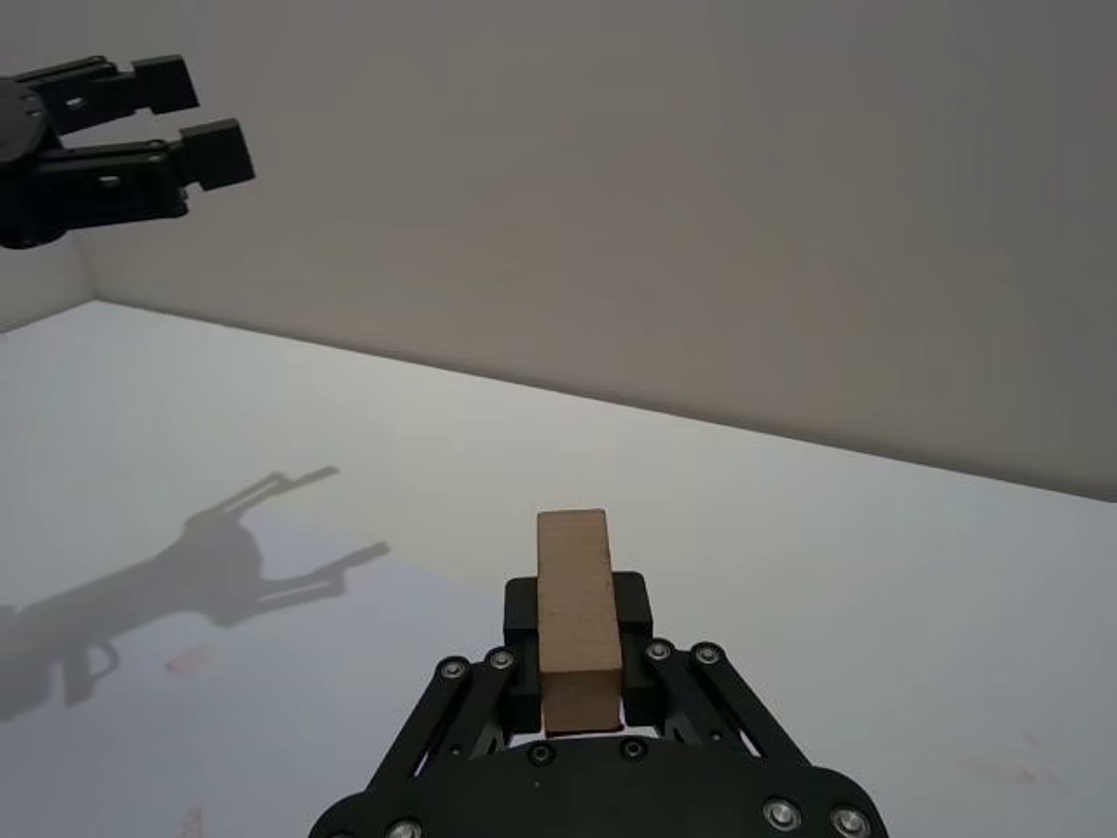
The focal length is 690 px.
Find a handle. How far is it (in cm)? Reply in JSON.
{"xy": [576, 611], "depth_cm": 15.1}
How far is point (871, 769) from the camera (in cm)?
25.2
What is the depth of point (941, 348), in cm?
37.3
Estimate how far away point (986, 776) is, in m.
0.247
